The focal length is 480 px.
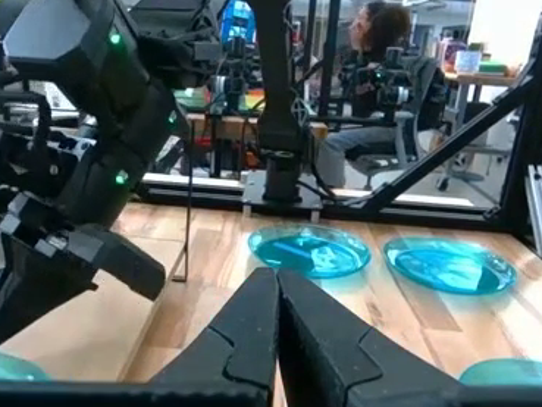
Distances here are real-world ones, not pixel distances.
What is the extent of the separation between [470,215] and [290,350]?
0.766 metres

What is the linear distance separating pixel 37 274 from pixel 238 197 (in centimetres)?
49.2

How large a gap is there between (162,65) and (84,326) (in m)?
0.204

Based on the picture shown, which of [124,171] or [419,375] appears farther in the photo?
[124,171]

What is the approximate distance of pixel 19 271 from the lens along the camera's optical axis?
294mm

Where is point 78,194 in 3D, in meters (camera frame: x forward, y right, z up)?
(0.306, -0.128, 0.006)

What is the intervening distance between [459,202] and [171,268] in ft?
1.904

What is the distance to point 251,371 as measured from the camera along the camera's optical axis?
61 mm

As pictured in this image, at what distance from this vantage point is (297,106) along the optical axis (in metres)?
0.697

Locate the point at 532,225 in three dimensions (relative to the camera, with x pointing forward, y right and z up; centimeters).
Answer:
(71.5, 37.7, -3.2)

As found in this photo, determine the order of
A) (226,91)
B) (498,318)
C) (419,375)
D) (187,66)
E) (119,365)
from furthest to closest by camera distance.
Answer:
(226,91)
(498,318)
(187,66)
(119,365)
(419,375)

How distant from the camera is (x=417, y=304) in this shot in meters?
0.519

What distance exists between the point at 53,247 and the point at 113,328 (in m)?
0.093

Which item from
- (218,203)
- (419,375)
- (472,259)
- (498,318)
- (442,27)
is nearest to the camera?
(419,375)

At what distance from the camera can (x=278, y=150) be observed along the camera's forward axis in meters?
0.735

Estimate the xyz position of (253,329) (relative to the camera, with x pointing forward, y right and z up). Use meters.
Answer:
(0.073, -0.003, -0.019)

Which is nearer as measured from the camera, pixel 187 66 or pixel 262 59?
pixel 187 66

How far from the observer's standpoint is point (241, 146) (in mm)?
1836

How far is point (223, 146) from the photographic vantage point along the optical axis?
6.093 ft

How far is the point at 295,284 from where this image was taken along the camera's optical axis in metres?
0.095

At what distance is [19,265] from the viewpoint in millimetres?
294

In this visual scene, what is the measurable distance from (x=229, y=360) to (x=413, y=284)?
0.535 metres

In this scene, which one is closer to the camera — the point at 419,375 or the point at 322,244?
the point at 419,375
